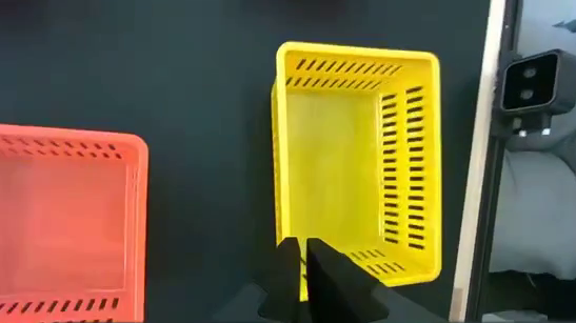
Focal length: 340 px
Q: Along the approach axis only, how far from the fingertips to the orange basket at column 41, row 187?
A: 10.7 cm
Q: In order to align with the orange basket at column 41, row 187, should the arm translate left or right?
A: left
